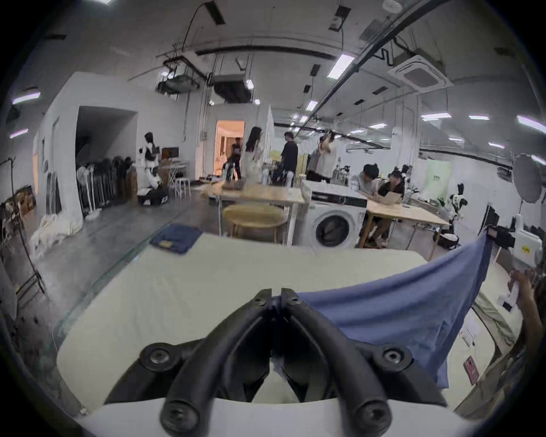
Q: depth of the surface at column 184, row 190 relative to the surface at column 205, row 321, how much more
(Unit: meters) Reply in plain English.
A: My estimate is 3.44 metres.
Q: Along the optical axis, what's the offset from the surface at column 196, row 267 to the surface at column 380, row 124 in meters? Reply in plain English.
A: The surface at column 380, row 124 is farther by 4.72 metres.
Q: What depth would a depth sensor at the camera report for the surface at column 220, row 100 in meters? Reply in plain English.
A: 5.04 metres, roughly.
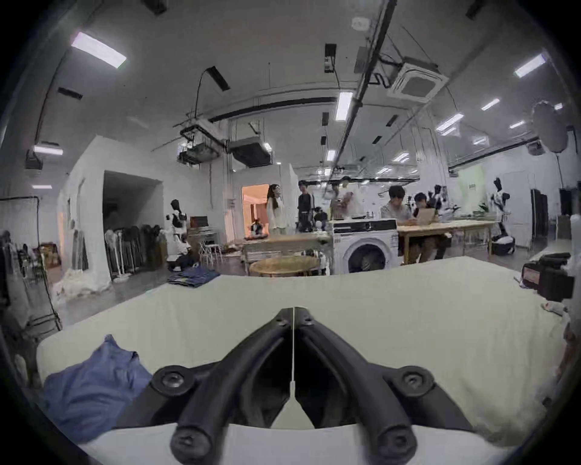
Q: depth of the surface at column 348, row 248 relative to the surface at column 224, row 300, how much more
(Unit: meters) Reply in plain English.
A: My estimate is 0.72 metres.
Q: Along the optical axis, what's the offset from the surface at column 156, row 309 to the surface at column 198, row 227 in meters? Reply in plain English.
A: The surface at column 198, row 227 is farther by 4.43 metres.
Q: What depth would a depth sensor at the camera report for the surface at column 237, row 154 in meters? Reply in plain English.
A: 5.11 metres, roughly.
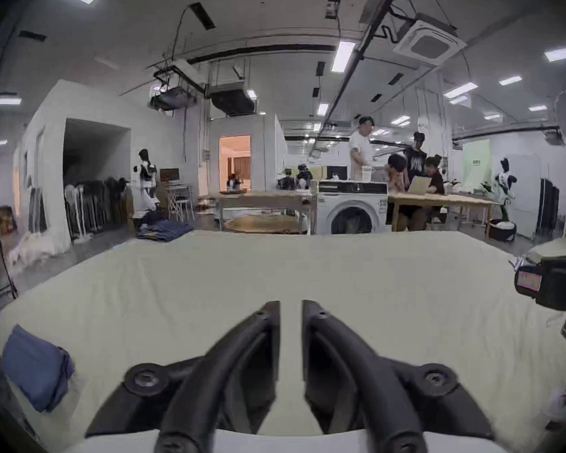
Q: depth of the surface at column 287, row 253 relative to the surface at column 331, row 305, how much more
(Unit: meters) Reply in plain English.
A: My estimate is 0.33 metres.
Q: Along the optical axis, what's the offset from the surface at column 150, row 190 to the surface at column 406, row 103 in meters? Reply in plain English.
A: The surface at column 406, row 103 is farther by 2.32 metres.
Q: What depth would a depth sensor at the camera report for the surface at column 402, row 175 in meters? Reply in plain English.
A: 2.09 metres, roughly.
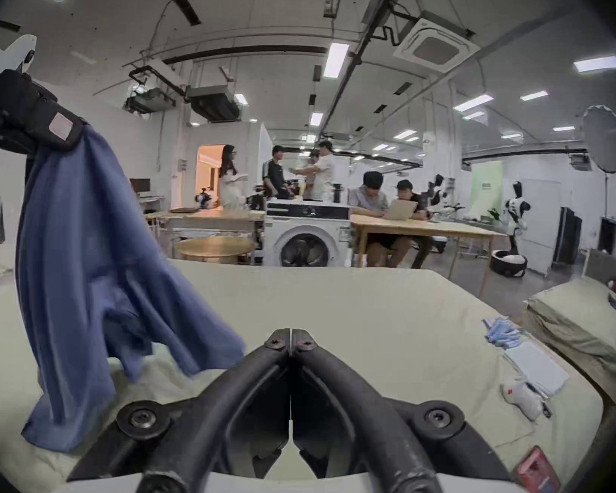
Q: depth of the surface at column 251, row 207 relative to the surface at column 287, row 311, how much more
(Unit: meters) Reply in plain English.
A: My estimate is 2.15 metres.
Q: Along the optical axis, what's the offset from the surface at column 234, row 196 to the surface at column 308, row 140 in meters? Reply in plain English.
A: The surface at column 308, row 140 is farther by 4.59 metres.
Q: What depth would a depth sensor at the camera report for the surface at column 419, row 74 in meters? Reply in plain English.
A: 4.68 metres, roughly.
